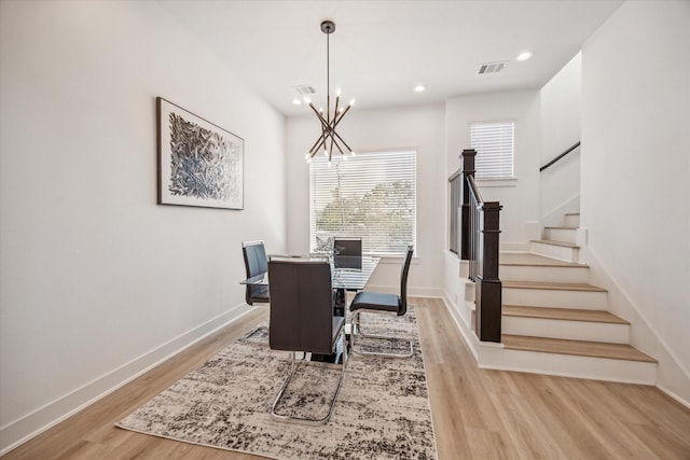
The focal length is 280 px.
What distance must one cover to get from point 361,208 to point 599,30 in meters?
3.30

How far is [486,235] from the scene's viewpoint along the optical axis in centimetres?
230

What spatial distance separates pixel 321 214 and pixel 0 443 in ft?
12.9

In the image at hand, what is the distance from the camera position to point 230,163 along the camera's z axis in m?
3.30

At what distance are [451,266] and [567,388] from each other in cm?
191

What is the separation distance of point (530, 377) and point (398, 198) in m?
2.93

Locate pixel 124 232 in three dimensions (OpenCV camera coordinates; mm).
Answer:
(-1646, 16, 2111)

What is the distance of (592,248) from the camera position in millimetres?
2820

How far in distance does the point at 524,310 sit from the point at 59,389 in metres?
3.50

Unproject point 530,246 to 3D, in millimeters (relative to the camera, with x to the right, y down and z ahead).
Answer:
(2602, 226, 3955)

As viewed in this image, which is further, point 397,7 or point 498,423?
point 397,7

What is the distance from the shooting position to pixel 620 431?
161 centimetres

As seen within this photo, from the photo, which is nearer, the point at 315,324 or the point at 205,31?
the point at 315,324

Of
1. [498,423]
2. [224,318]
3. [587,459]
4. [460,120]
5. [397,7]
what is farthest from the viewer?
[460,120]

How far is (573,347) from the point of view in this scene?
2.27 metres

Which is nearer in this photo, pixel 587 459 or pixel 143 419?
pixel 587 459

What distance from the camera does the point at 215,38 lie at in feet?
9.21

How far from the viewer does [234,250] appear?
3.46 metres

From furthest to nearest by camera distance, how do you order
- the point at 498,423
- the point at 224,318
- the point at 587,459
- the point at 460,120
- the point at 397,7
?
the point at 460,120 → the point at 224,318 → the point at 397,7 → the point at 498,423 → the point at 587,459

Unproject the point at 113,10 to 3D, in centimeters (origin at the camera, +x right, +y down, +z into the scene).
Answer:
(-166, -158, 203)

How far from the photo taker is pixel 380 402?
1879 mm

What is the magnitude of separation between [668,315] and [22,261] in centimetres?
406

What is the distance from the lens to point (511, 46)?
9.78ft
